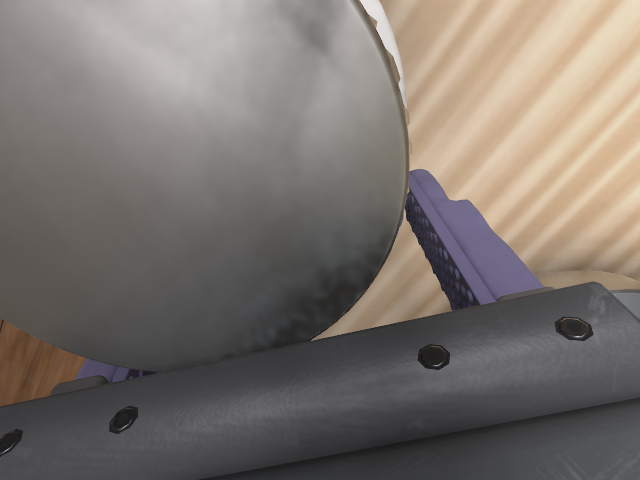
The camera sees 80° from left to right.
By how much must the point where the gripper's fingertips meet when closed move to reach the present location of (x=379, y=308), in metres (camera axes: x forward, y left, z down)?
(0.094, -0.045, 0.052)

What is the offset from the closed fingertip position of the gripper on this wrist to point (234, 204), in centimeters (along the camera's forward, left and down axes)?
(-9.8, 0.5, 0.3)

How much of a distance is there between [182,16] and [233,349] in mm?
51

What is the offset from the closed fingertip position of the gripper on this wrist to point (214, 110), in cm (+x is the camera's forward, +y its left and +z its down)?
(-10.4, 0.6, -0.8)

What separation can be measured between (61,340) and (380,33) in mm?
76

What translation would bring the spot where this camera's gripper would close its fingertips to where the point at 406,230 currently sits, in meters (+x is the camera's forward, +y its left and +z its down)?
(0.066, -0.056, 0.002)

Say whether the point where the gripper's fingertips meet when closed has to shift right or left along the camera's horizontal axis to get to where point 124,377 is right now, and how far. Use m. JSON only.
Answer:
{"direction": "left", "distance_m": 0.038}

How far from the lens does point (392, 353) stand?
0.06 m

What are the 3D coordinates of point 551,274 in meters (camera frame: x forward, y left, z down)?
(0.232, -0.140, 0.021)

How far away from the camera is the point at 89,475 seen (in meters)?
0.06

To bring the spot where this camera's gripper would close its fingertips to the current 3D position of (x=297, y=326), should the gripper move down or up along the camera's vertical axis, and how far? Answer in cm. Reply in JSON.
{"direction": "down", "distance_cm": 2.3}

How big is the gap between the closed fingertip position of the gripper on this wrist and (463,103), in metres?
0.10

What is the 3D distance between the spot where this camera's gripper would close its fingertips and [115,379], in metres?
0.09

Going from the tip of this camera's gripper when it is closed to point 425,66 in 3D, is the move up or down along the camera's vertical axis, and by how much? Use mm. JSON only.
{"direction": "up", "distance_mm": 72}

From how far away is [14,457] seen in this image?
0.06 meters

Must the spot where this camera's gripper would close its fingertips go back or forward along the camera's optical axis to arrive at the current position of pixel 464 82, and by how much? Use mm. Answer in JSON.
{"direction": "forward", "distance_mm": 28}

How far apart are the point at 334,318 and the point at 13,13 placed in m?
0.06

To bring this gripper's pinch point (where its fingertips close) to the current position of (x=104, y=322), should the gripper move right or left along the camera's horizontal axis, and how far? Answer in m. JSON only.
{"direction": "left", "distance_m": 0.029}

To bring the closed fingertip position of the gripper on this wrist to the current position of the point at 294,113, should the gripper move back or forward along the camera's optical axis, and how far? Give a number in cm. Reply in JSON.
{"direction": "back", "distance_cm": 10.4}

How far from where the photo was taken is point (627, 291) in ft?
0.66
